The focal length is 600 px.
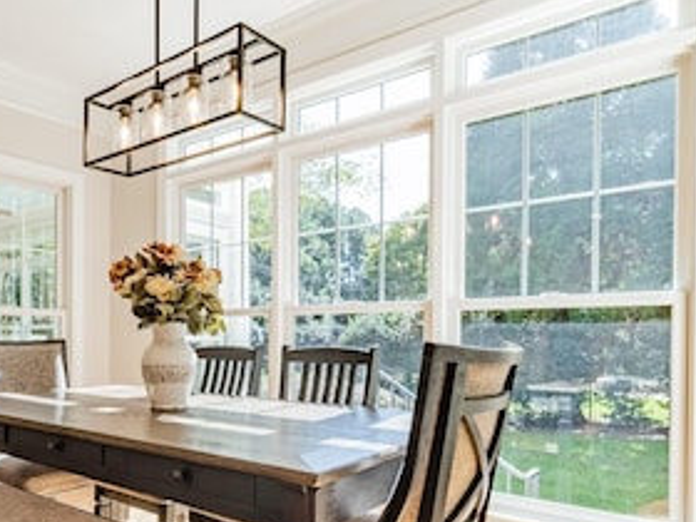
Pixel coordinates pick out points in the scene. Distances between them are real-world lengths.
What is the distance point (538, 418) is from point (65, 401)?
77.2 inches

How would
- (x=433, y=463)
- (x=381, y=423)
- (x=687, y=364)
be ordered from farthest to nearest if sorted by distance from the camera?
(x=687, y=364)
(x=381, y=423)
(x=433, y=463)

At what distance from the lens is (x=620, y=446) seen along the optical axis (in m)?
2.53

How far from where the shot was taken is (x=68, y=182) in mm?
3948

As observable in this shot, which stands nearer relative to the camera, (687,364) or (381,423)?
(381,423)

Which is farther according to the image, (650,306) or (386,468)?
(650,306)

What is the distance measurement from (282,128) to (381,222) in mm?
1192

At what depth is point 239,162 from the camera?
367 centimetres

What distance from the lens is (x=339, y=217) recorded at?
10.9 ft

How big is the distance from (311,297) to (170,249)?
144 cm

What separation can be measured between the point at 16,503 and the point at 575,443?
2166mm

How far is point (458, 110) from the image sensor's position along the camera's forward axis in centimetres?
294

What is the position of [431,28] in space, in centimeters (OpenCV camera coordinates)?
(31, -101, 303)

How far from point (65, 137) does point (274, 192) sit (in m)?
1.66

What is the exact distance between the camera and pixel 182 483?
131cm

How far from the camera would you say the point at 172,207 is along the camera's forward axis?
3960 millimetres

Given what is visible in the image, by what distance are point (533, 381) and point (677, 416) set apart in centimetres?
51

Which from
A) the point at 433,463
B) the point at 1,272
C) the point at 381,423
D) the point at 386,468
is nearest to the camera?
the point at 433,463

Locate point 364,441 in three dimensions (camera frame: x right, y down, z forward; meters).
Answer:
(0.03, 0.46, 1.49)

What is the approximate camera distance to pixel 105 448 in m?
1.48

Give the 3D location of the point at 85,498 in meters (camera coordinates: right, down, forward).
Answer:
(-1.52, 1.37, 3.09)

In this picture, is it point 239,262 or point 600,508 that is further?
point 239,262

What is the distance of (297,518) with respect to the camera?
1.14 metres
